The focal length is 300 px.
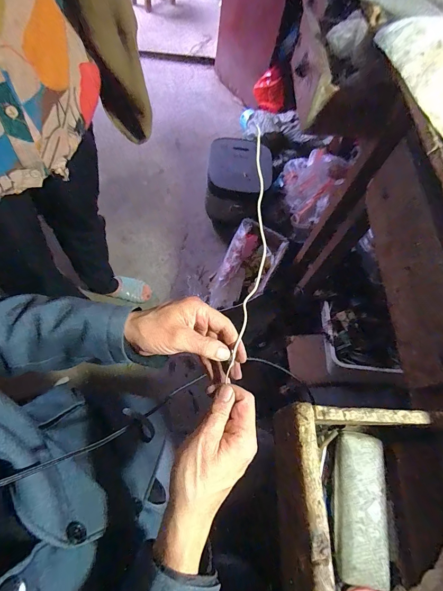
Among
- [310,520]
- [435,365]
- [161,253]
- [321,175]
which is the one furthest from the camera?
[161,253]

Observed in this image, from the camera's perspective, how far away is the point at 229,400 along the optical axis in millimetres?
315

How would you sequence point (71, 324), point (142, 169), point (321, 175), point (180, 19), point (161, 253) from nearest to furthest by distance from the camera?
1. point (71, 324)
2. point (321, 175)
3. point (161, 253)
4. point (142, 169)
5. point (180, 19)

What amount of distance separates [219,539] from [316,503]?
63.9 centimetres

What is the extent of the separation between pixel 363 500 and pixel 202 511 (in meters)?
0.20

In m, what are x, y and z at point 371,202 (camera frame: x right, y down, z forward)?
(0.298, -0.186, 0.611)

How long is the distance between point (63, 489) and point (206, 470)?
171 millimetres

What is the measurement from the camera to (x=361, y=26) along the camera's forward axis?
23.20 inches

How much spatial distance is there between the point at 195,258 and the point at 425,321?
3.074 ft

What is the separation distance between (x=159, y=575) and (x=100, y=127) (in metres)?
1.63

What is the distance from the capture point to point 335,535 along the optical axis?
1.132ft

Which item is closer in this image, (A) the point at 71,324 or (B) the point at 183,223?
(A) the point at 71,324

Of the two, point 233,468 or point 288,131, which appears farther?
point 288,131

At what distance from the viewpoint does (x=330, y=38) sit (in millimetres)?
627

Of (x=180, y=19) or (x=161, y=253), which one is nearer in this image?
(x=161, y=253)

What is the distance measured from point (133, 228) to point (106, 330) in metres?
1.02

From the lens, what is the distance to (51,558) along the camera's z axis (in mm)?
270

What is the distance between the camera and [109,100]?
0.47 metres

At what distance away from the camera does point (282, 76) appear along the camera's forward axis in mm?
1407

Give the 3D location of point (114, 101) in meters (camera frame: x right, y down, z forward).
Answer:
(-0.171, -0.306, 0.466)

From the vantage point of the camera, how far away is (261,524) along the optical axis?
0.75 meters

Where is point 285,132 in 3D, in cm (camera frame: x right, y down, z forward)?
(26.2, -67.9, 125.8)

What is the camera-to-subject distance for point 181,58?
1.82 metres
